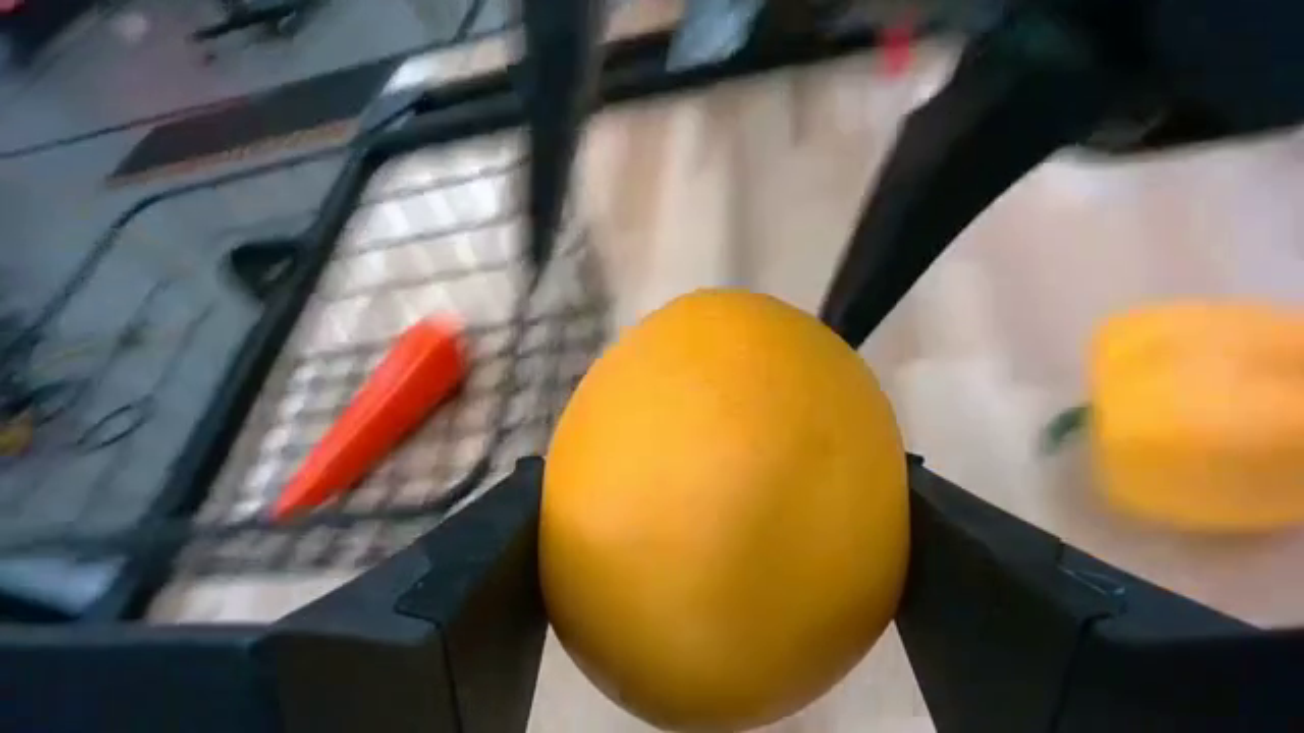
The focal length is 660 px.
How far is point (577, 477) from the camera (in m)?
0.085
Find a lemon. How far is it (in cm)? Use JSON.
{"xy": [726, 522], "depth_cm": 7.7}
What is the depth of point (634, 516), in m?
0.079
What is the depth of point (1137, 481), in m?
0.222
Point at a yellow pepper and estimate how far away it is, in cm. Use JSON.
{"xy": [1197, 363], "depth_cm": 21.6}
